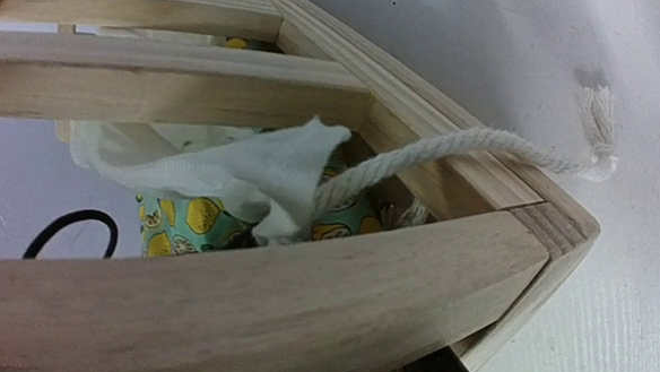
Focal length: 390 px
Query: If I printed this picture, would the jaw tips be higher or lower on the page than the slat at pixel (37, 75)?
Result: Lower.
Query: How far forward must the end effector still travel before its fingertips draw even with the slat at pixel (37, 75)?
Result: 1.8 centimetres.
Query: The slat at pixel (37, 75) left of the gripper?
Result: Yes.
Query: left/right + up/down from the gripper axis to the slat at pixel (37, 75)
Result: Left by 7.9 centimetres; up by 6.6 centimetres.
